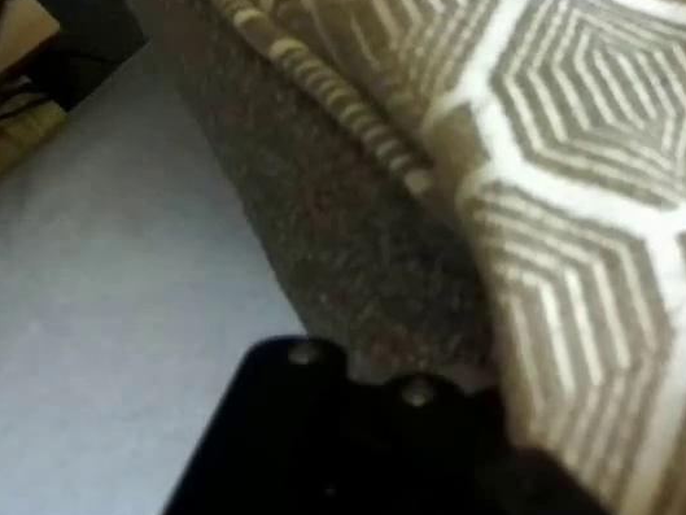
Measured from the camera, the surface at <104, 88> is 59.4 cm away.
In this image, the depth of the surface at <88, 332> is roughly 54.1 cm.
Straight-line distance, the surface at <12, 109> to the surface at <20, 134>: 2.5 cm.
